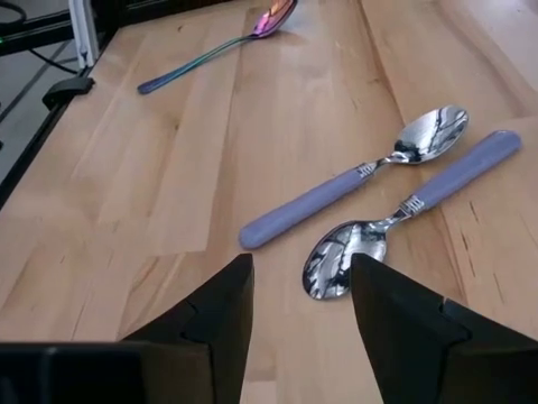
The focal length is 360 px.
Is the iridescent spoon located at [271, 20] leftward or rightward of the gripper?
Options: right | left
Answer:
left
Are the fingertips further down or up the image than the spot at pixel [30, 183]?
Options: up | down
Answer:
down
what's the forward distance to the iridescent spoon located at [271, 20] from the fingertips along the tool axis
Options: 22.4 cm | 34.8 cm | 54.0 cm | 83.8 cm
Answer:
34.8 cm
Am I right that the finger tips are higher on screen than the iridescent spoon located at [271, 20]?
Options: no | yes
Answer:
no
